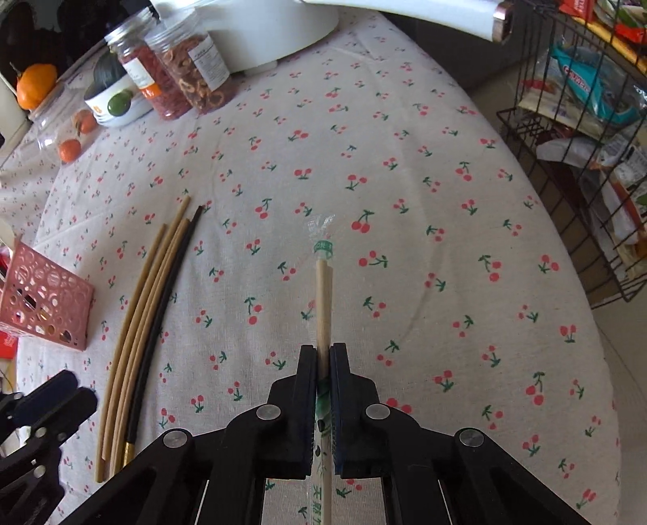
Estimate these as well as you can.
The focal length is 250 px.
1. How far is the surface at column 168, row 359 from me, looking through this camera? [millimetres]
roughly 185 millimeters
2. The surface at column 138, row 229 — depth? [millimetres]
roughly 241 millimeters
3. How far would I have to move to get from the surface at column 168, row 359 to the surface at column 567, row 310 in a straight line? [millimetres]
roughly 268 millimeters
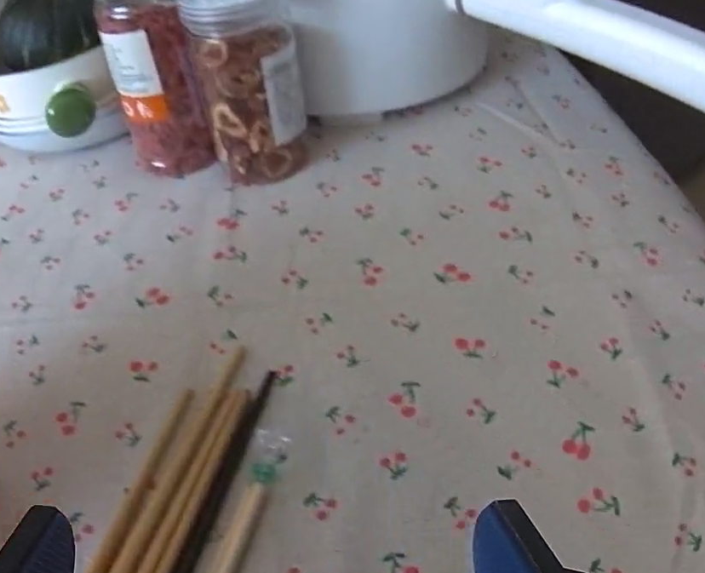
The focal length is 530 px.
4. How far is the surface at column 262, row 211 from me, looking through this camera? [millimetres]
roughly 354 millimeters
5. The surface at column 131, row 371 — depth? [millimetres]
roughly 278 millimeters
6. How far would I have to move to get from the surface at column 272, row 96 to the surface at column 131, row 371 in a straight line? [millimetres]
roughly 165 millimeters
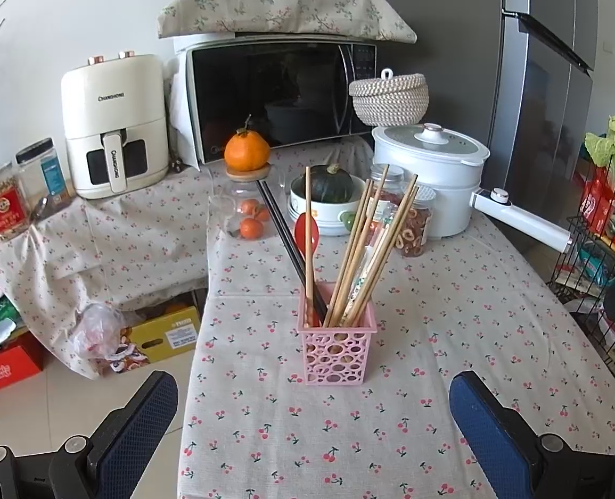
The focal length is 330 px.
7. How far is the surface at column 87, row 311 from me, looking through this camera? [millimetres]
roughly 579 millimeters
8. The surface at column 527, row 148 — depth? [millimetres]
roughly 709 millimeters
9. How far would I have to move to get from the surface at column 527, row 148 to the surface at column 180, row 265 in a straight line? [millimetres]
roughly 942 millimeters
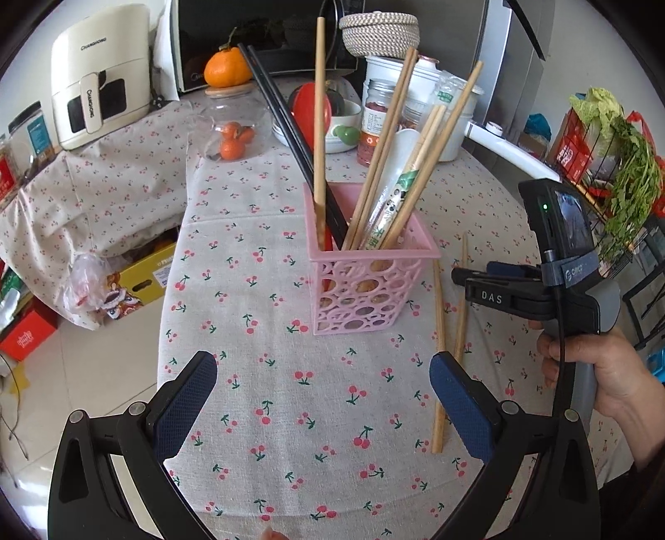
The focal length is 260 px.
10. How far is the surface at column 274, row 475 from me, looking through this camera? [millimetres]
roughly 138 millimeters
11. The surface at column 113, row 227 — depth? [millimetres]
roughly 382 millimeters
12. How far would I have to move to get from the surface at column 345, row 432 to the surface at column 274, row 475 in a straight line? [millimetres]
roughly 62 millimeters
